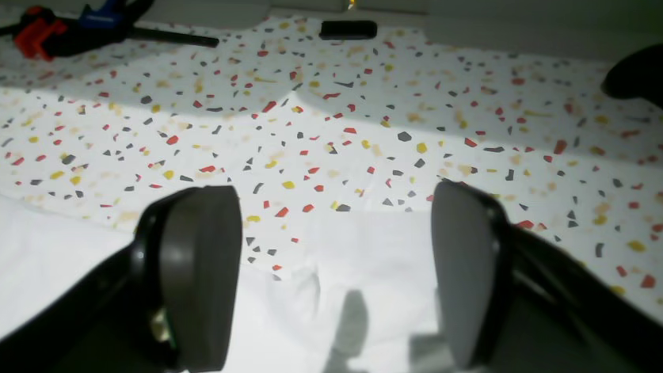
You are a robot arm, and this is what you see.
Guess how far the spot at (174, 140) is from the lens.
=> 48.6cm.
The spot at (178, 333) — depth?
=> 8.0cm.
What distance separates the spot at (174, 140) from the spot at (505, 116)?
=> 36.3cm.
